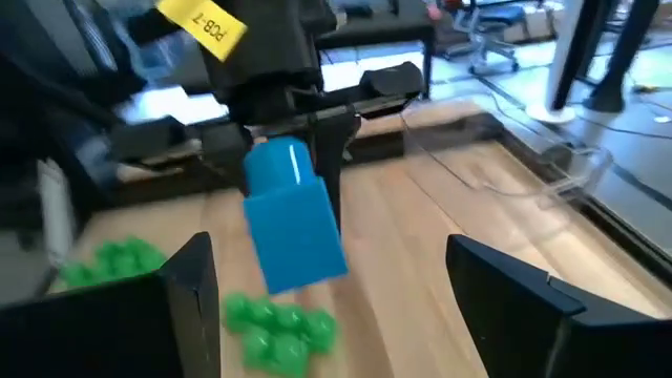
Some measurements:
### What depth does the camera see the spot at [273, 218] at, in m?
0.13

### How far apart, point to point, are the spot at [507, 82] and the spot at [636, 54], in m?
0.86

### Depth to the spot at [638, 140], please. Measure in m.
2.10

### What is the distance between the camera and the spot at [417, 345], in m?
0.35

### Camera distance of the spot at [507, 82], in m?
2.89

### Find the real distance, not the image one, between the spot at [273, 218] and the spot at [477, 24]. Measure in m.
3.65

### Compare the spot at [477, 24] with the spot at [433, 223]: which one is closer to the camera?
spot at [433, 223]

